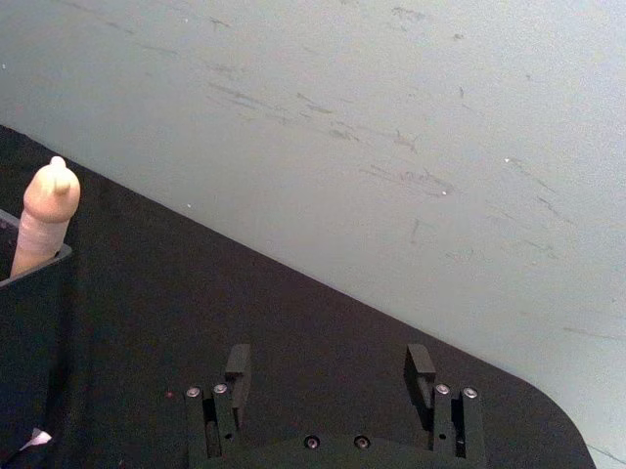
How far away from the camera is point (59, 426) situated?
0.22 m

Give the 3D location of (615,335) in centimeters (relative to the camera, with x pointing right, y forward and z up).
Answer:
(30.8, 38.6, -10.2)

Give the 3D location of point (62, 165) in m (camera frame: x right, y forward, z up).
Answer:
(-0.092, 0.141, 0.026)

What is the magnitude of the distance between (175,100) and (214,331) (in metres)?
0.26

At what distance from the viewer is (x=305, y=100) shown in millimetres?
386

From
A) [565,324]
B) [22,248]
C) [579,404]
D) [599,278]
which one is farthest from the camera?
[579,404]

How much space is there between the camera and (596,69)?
31.4 centimetres

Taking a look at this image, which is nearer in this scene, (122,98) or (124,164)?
(122,98)

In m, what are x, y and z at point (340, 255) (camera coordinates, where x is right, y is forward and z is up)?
(0.034, 0.436, -0.023)

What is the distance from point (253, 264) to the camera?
42.7 centimetres

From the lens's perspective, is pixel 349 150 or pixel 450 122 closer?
pixel 450 122

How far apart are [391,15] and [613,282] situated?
0.33 metres

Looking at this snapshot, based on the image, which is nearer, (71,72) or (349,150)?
(349,150)

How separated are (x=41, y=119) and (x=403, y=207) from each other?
0.46 metres

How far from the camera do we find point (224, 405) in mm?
128

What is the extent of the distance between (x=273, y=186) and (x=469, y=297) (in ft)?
0.80

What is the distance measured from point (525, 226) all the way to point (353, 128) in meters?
0.19

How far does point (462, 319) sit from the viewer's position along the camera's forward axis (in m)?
0.42

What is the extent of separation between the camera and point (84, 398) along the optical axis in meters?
0.24

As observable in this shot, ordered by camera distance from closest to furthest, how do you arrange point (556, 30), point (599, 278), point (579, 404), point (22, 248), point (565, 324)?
point (22, 248)
point (556, 30)
point (599, 278)
point (565, 324)
point (579, 404)

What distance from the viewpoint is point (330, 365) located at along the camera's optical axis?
33.7 cm

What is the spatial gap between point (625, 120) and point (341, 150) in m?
0.24

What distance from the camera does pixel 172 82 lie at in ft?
1.37
